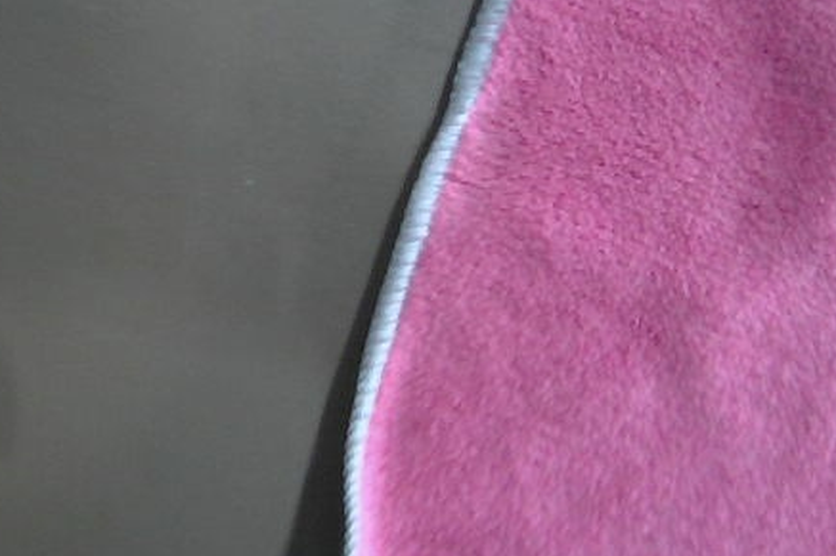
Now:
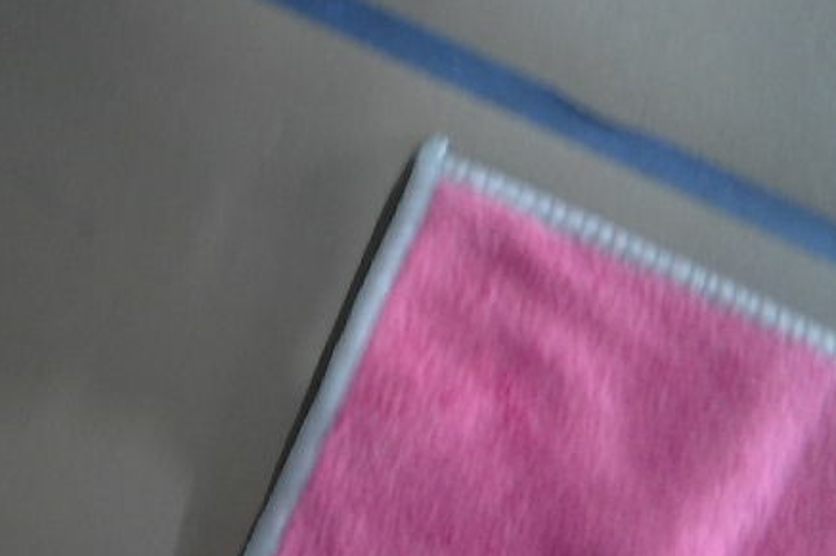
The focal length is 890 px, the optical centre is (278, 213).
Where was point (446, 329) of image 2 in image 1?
out of view
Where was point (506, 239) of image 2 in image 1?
out of view
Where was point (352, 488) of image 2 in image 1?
out of view
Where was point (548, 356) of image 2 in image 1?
out of view
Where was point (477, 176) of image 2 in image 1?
out of view
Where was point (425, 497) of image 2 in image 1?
[633, 2]
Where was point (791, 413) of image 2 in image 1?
out of view
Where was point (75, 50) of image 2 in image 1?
out of view
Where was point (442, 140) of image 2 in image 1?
out of view
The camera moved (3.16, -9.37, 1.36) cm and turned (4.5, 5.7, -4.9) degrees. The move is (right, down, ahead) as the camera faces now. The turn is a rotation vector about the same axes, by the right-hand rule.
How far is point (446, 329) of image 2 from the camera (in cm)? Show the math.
In image 1: out of view, so can't triangulate
Estimated depth ~ 21.1 cm
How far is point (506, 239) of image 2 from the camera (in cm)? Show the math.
In image 1: out of view, so can't triangulate
Estimated depth ~ 21.3 cm
